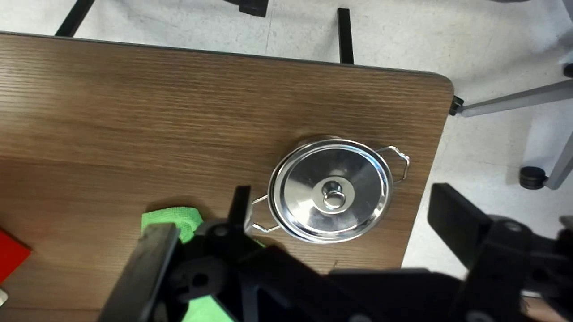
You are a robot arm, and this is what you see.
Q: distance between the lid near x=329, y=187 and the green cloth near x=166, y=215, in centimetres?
15.4
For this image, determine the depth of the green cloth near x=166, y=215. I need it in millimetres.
308
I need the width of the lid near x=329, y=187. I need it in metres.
0.109
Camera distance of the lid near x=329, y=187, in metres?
0.292
